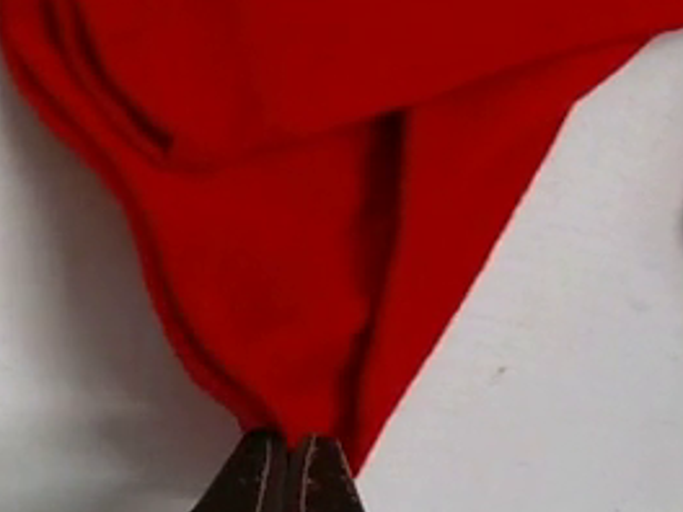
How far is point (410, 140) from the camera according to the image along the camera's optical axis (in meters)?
0.20

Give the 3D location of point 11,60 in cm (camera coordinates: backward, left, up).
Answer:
(-15.2, 4.9, 2.9)

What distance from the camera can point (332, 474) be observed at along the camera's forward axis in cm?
12.2

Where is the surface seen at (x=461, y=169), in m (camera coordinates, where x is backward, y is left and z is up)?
(-0.205, -0.024, 0.017)

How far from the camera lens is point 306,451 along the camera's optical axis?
0.13 metres

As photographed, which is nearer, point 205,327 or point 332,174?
point 205,327

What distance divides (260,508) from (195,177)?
0.251 feet

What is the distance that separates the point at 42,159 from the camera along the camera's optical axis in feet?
0.52

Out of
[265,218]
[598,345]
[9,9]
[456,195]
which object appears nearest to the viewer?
[9,9]

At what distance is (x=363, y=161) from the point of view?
195 millimetres

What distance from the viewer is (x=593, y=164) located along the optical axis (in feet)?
0.83

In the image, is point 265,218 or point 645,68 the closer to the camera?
point 265,218

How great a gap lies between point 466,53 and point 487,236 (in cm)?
3.7

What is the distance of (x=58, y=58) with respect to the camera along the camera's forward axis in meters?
0.15

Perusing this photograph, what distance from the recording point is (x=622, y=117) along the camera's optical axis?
259 millimetres

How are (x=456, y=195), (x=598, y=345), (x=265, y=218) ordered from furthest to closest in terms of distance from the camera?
1. (x=598, y=345)
2. (x=456, y=195)
3. (x=265, y=218)

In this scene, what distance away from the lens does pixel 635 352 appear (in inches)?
10.43

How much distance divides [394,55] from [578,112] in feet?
0.24

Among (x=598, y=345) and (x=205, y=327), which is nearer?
(x=205, y=327)

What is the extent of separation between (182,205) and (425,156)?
53mm

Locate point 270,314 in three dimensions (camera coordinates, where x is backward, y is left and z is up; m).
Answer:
(-0.177, 0.012, -0.010)

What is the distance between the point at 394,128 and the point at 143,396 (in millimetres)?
72

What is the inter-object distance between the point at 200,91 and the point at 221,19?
13 millimetres
